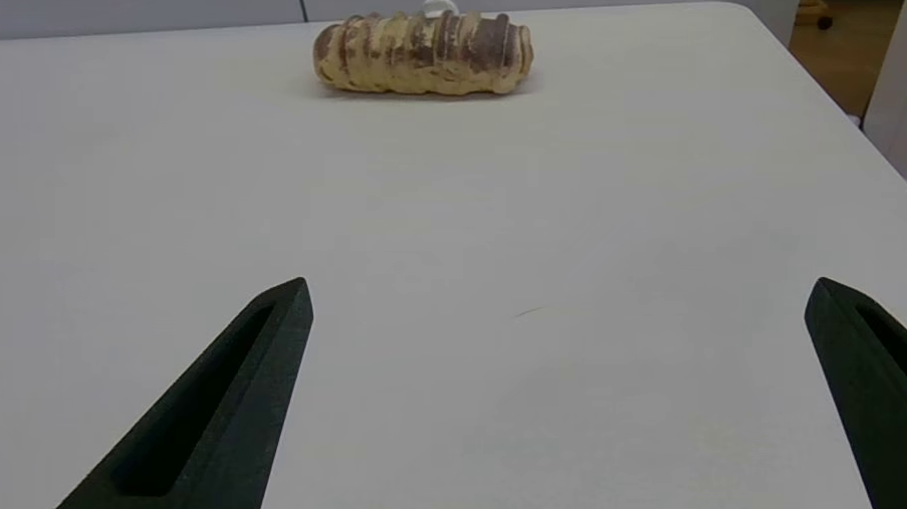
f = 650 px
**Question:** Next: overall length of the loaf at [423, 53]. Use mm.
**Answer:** It's 156 mm long.

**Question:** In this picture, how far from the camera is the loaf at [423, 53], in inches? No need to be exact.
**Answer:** Looks like 17 in.

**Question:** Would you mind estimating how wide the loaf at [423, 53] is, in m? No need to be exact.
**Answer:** I'd put it at 0.05 m.

